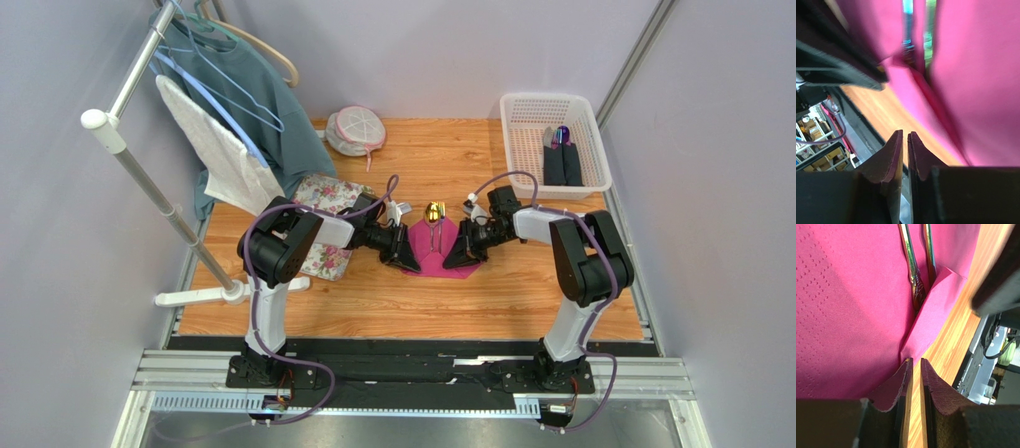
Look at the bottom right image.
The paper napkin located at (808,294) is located 0.094 metres from the end effector's fingertips.
